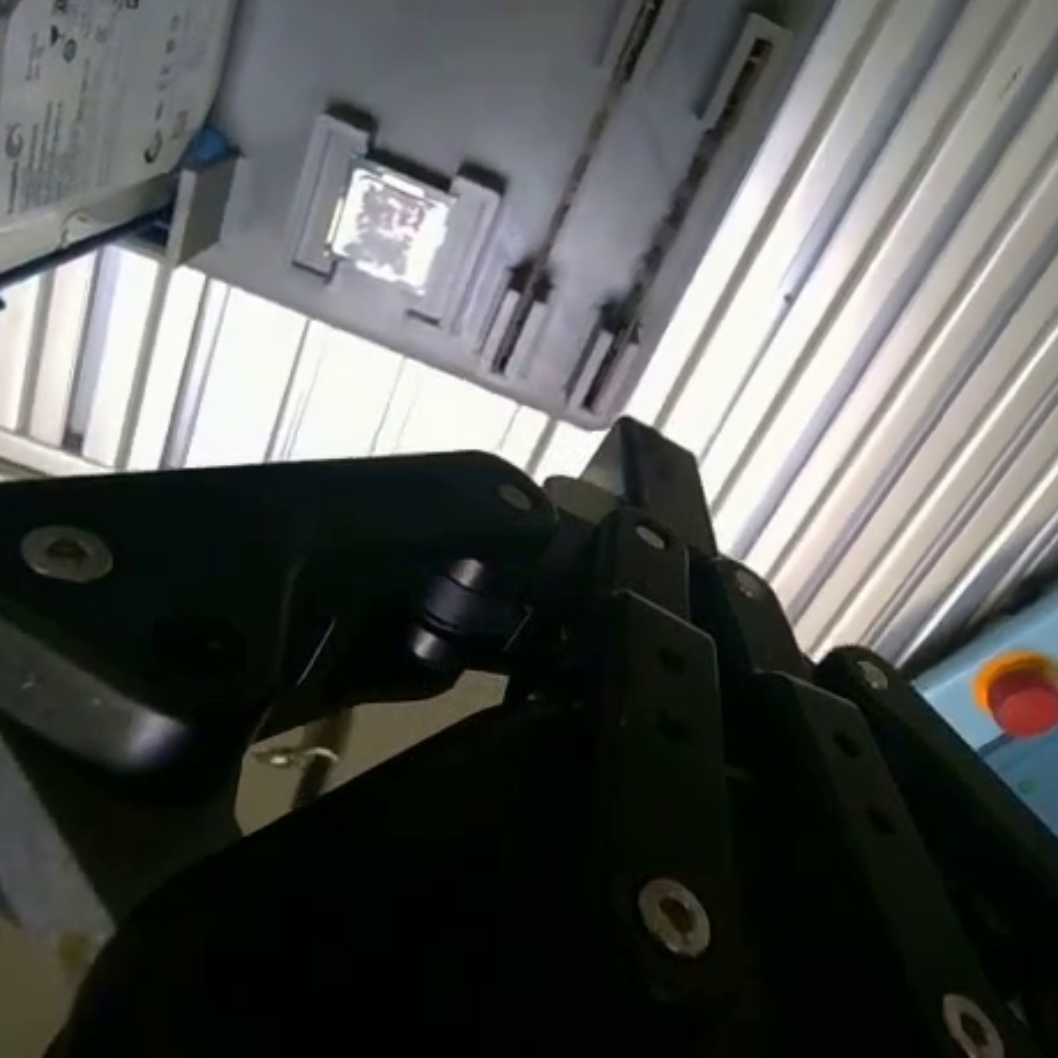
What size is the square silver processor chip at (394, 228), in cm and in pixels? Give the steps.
True span: about 3.6 cm
Opposite edges: (340, 206), (440, 247)
Span in pixels = sqrt((440 - 340)^2 + (247 - 206)^2) = 108 px
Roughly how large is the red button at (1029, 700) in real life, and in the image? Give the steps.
True span: about 2.8 cm
Opposite edges: (994, 718), (1056, 687)
Span in pixels = sqrt((1056 - 994)^2 + (718 - 687)^2) = 69 px
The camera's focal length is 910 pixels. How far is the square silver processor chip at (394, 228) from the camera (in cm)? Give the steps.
Distance = focal length * true span / span in pixels = 910 * 3.6 / 108 = 30.3 cm
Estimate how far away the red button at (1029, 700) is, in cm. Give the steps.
Distance = focal length * true span / span in pixels = 910 * 2.8 / 69 = 36.9 cm
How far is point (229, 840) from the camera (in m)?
0.069
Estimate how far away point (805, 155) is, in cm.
32.1
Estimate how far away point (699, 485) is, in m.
0.152
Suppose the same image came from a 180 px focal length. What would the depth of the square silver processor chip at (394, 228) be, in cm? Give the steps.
Distance = focal length * true span / span in pixels = 180 * 3.6 / 108 = 6.0 cm
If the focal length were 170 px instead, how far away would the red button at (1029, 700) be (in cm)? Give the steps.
Distance = focal length * true span / span in pixels = 170 * 2.8 / 69 = 6.9 cm
